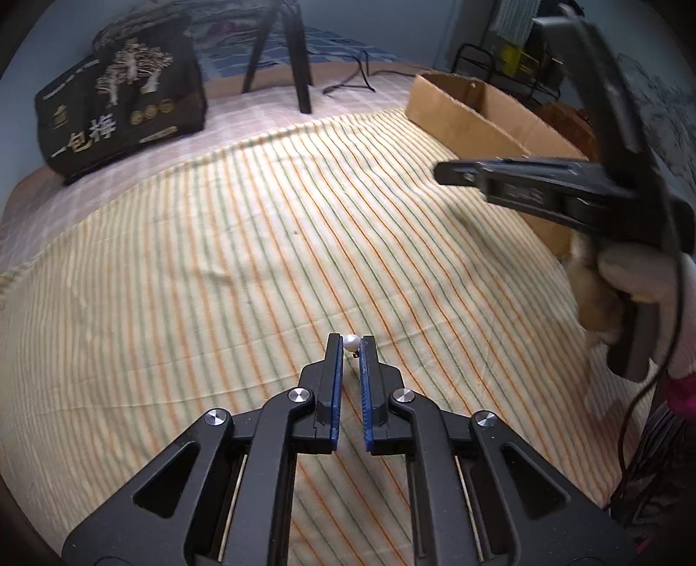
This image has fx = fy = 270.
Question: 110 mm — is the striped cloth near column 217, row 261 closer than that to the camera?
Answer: no

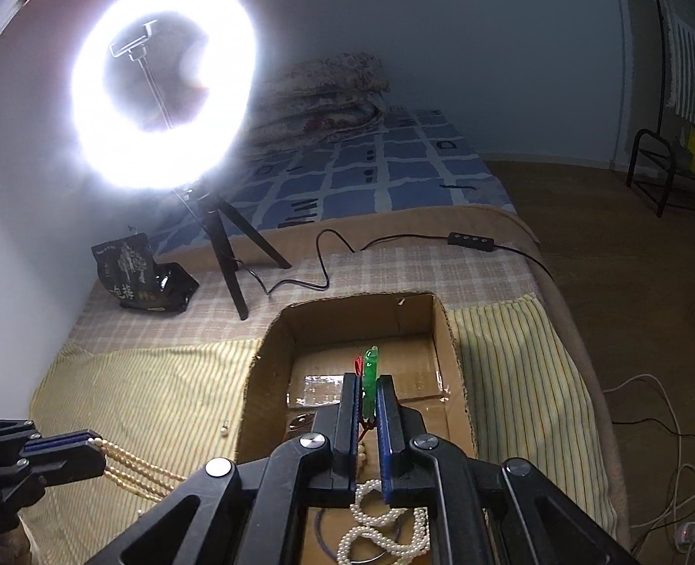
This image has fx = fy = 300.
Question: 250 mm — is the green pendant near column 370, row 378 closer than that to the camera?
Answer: yes

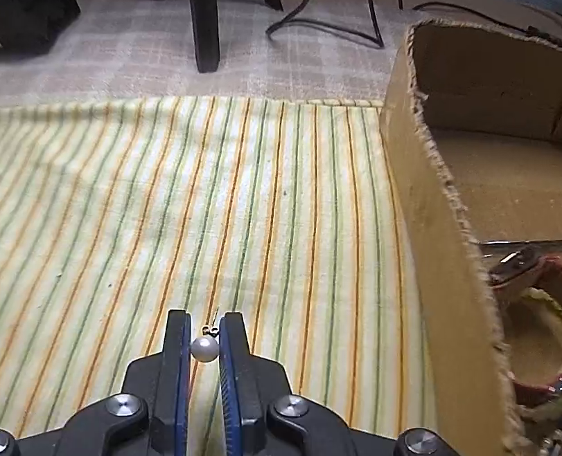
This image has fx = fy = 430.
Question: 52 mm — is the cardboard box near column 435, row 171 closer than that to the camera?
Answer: no

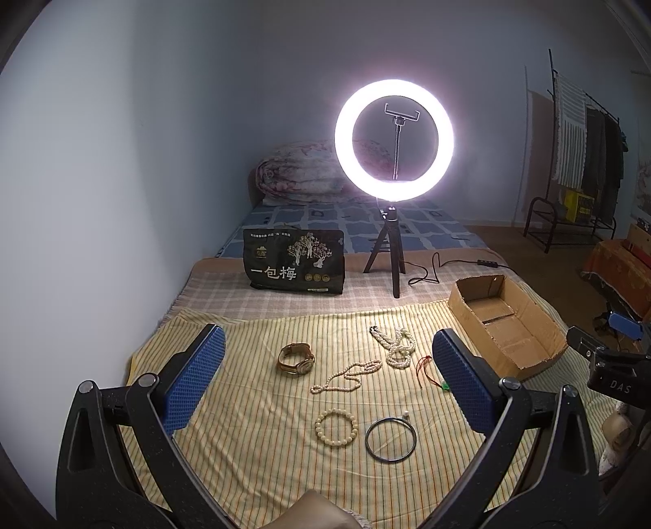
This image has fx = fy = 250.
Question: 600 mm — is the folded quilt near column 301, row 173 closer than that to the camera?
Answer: no

